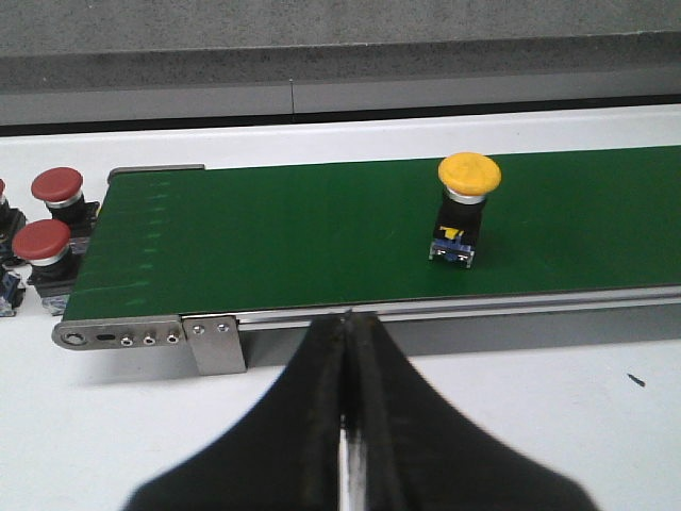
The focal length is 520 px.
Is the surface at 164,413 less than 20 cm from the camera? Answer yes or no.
No

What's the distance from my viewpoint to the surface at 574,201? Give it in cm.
41.5

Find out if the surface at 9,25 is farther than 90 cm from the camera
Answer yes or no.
No

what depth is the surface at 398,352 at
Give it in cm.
9.5

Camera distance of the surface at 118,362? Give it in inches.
15.3

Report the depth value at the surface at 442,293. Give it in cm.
35.0

